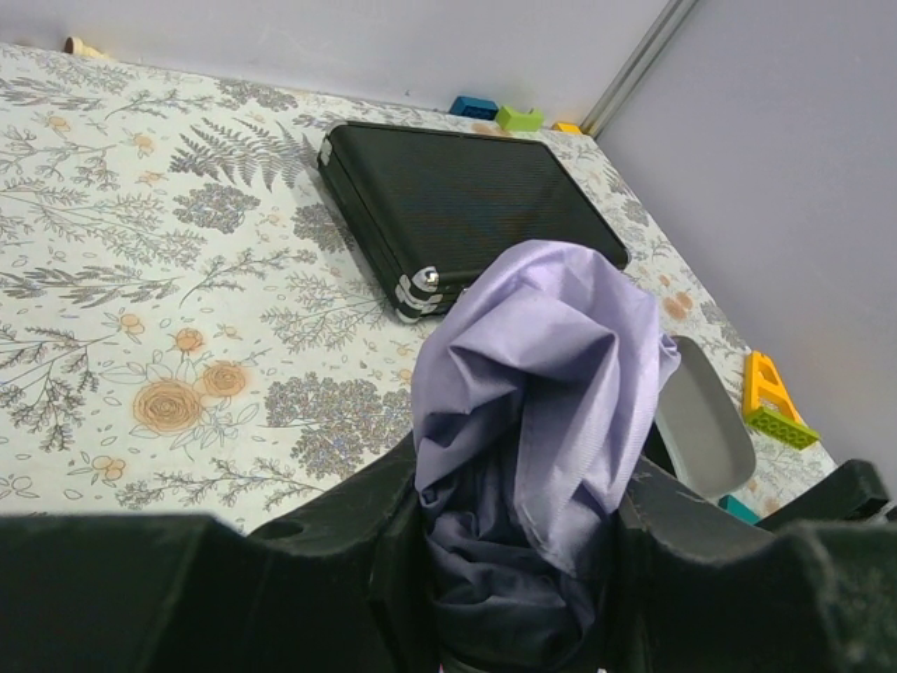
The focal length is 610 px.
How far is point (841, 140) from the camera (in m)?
0.768
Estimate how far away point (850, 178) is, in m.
0.767
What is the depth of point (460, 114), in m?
0.840
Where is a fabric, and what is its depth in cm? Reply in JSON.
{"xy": [547, 363], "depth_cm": 9.0}
